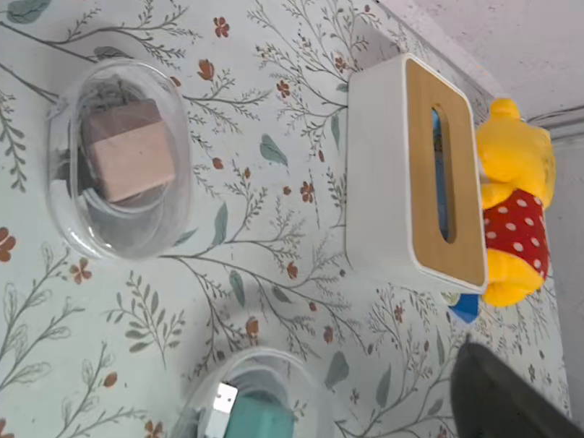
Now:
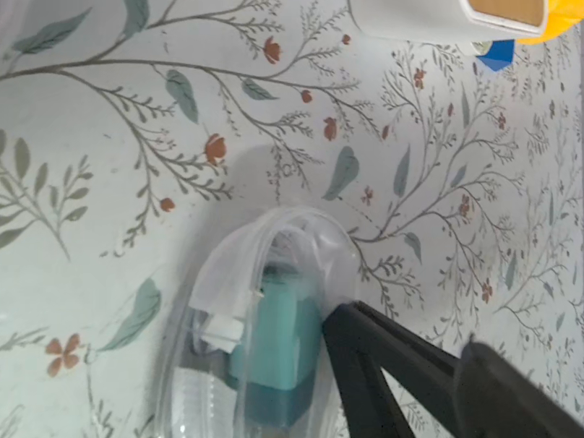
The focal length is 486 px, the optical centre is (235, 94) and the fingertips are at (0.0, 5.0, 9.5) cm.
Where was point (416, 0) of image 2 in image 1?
[388, 253]
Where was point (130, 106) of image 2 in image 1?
[209, 286]
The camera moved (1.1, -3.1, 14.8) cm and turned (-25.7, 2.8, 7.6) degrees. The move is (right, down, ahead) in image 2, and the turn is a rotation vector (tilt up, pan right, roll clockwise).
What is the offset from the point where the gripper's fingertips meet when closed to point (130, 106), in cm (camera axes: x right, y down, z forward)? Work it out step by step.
Same point in image 1: (209, 286)
Lens distortion: small
With the camera's turn undone = (209, 286) rotated by (25.7, -2.8, -7.6) degrees = (197, 63)
Shift in x = 197 - 130 = 67 px
Pixels from centre = 197 - 235 = -38 px
Depth = (focal length · move right - pixels from centre · move ahead) / shift = (486 · 1.1 - (-38) · 14.8) / 67 = (534.6 - (-562.4)) / 67 = 1097 / 67 = 16.4 cm
Right of the camera = (x - centre x) · depth / focal length = (130 - 235) · 16.4 / 486 = -3.5 cm
Down from the camera = (y - centre y) · depth / focal length = (106 - 94) · 16.4 / 486 = 0.4 cm
From the fingertips = (right, down, depth) - fingertips = (-3.5, 0.4, 16.4) - (0.0, 5.0, 9.5) = (-3.5, -4.6, 6.9) cm
Is that point where the fingertips would close? no
